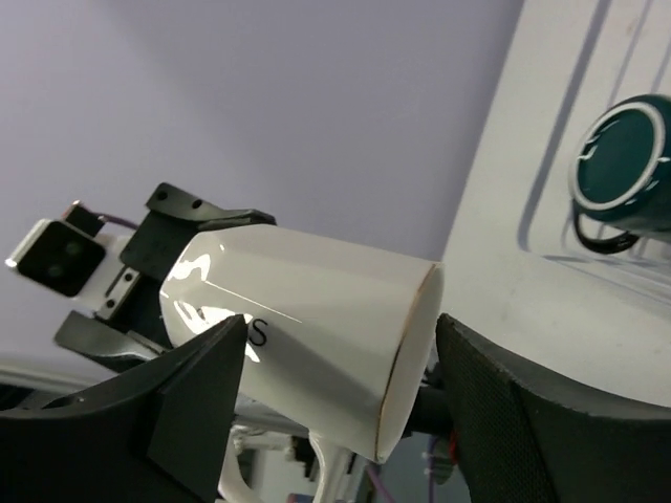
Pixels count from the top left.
[INFO] viewer distance to point [589, 204]: 269 mm
[INFO] point [455, 278] z distance from camera: 712 mm
[INFO] greater camera distance (point [241, 184], point [608, 351]): point [241, 184]
[INFO] point [241, 184] → point [455, 278] length: 419 mm
[INFO] point [525, 454] camera distance: 84 mm
[INFO] camera-to-point [135, 166] distance: 736 mm
[INFO] measured distance point [525, 454] to point [608, 351]: 342 mm
